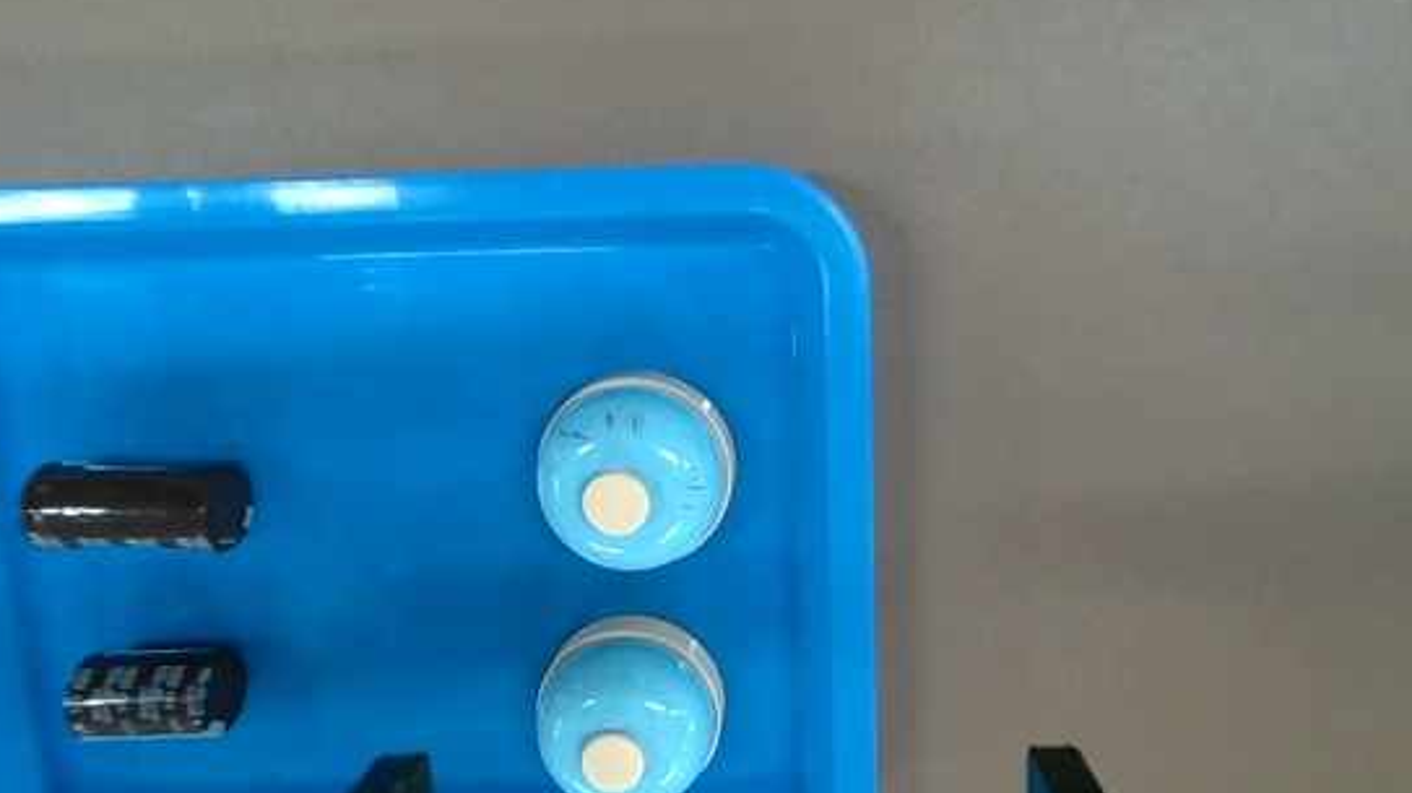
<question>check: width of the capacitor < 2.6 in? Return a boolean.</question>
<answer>true</answer>
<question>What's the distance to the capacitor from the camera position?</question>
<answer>12.6 in</answer>
